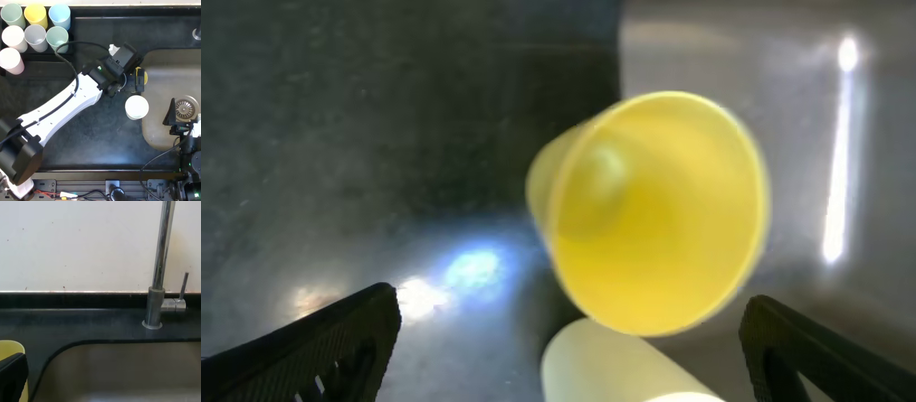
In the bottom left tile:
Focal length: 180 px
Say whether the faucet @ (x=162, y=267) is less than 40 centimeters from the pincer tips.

Yes

